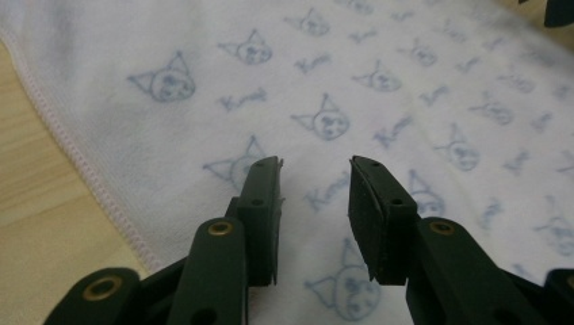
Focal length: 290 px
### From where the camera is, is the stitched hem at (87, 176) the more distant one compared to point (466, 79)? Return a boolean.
False

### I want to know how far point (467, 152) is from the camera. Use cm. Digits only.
18.6

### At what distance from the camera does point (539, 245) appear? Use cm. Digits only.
16.0

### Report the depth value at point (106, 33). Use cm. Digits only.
14.5

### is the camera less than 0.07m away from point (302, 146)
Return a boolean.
False

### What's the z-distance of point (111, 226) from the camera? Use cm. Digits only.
10.8

